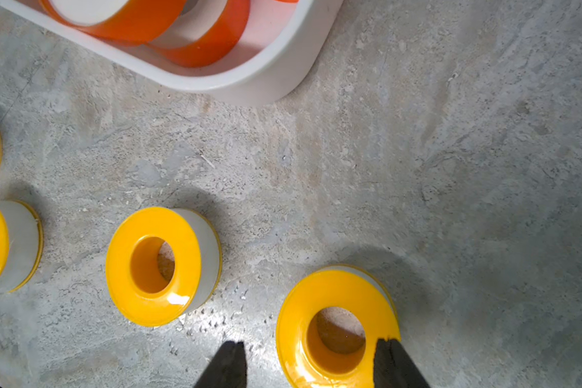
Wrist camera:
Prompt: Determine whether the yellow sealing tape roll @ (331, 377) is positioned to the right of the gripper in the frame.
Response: yes

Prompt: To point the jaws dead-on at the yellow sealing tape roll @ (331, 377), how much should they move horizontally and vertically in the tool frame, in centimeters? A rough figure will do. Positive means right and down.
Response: (1, 6)

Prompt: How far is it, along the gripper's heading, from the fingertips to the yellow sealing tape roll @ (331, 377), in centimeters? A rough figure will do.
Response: 3

